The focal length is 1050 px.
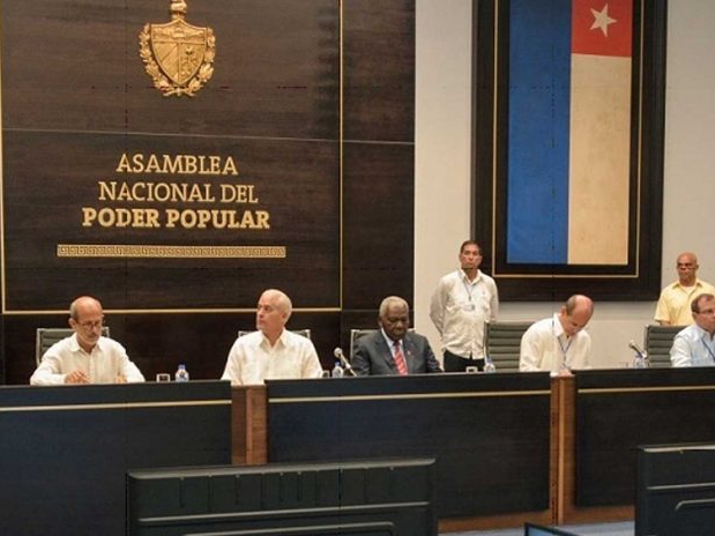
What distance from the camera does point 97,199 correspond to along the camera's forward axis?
702 centimetres

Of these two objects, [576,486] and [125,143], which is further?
[125,143]

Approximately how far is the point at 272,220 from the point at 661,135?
10.8 ft

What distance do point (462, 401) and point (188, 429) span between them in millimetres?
1207

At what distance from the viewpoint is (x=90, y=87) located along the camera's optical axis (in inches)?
273

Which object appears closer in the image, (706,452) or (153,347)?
(706,452)

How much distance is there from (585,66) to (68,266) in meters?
4.25

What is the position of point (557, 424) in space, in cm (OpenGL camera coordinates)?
(92, -72, -482)

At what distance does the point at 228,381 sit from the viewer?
429 centimetres

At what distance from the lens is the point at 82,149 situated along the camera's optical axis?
696 centimetres

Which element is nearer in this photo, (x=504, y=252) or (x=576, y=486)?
(x=576, y=486)

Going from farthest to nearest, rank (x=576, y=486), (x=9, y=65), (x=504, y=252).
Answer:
(x=504, y=252) > (x=9, y=65) > (x=576, y=486)

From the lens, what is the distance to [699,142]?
8599 millimetres

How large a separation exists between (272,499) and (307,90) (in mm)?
6316

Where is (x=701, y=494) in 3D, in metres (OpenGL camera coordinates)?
(0.48, -0.32, -1.46)

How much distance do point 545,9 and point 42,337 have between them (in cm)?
457

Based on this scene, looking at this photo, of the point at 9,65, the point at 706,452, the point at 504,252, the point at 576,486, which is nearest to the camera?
the point at 706,452

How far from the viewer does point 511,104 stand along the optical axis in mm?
8036

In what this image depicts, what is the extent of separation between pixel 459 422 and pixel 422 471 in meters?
3.30

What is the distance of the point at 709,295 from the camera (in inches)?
212

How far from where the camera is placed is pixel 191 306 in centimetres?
724

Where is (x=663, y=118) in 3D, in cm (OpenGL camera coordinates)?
(246, 120, -845)

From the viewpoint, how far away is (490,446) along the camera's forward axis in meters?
4.68
